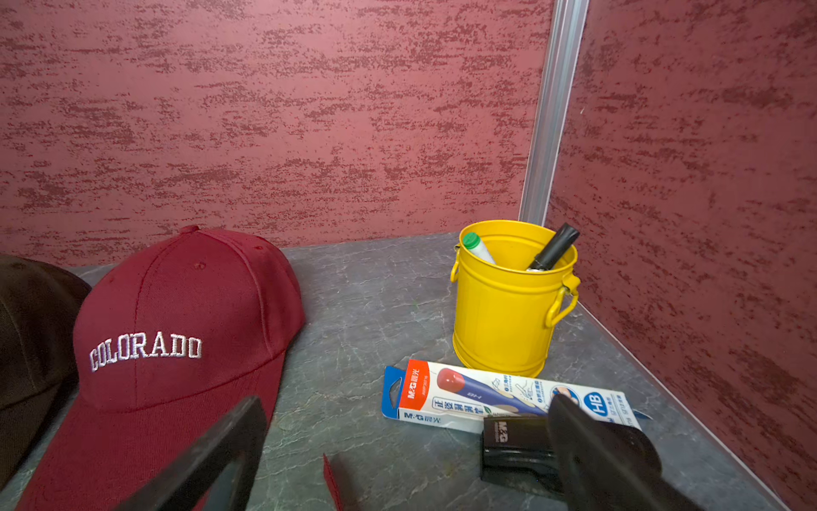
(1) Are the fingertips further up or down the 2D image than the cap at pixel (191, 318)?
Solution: Down.
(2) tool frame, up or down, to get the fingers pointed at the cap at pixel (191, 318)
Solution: Down.
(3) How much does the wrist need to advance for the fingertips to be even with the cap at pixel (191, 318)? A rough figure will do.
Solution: 5 inches.
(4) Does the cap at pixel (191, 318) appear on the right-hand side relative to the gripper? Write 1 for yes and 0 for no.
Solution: 0
